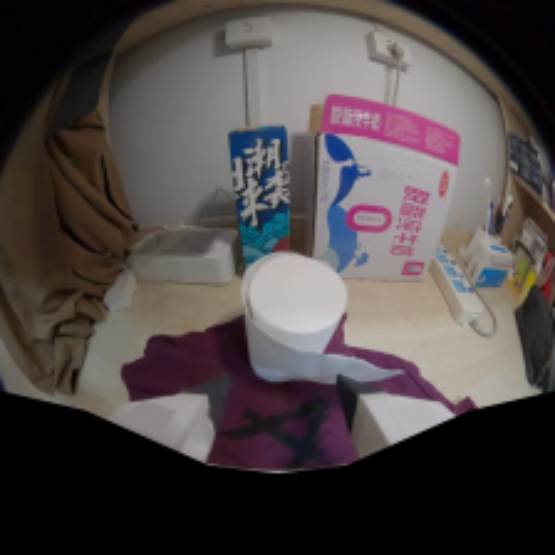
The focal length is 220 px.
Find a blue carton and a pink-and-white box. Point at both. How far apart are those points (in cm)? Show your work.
Blue carton: pixel (261, 196), depth ≈ 25.8 cm
Pink-and-white box: pixel (382, 204), depth ≈ 25.7 cm
Offset in the image plane ≈ 16.3 cm
Depth offset = 25.8 - 25.7 = 0.1 cm
Total distance = √(offset in the image plane² + depth offset²) = √(16.3² + 0.1²) = 16.3 cm
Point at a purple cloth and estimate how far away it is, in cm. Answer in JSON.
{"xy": [278, 415], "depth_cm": 18.4}
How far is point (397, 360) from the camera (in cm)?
21.7
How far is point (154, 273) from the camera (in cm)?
34.6
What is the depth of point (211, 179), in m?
0.419
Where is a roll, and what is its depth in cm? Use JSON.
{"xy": [293, 315], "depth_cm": 14.9}
